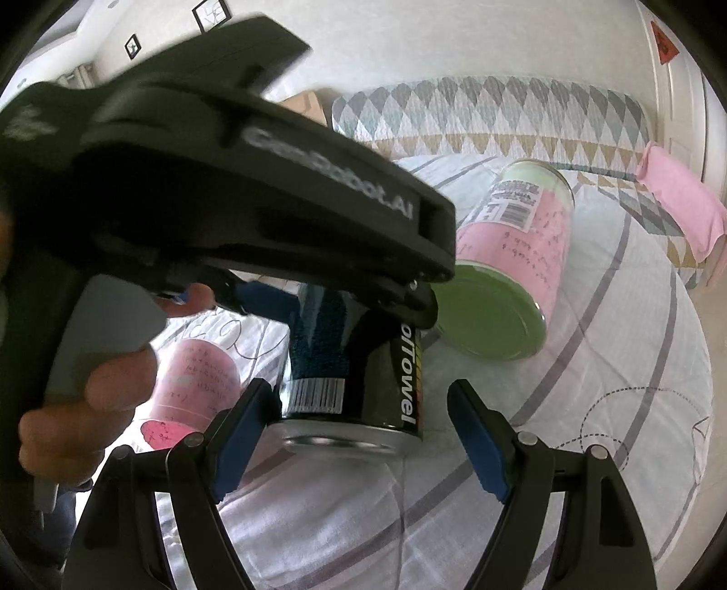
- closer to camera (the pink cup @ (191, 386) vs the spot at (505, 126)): The pink cup @ (191, 386)
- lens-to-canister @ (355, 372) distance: 9.4cm
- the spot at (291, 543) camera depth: 9.3cm
